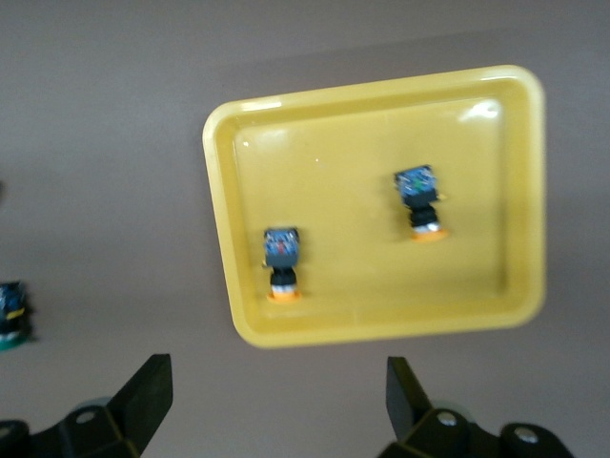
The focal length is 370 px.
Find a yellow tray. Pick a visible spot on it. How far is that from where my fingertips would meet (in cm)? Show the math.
Where the fingertips would meet: at (283, 364), depth: about 16.4 cm
Yellow tray: at (362, 124), depth: about 38.8 cm
Ahead = object depth - fingertip depth = 38.8 - 16.4 = 22.4 cm
Right of the fingertips: about 6.9 cm
Down from the fingertips: about -17.1 cm
Straight-line distance = sqrt(ahead^2 + right^2 + down^2) = sqrt(22.4^2 + 6.9^2 + (-17.1)^2) = 29.0 cm
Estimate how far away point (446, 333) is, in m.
0.424
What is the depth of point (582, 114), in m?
0.372
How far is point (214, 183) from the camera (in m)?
0.379
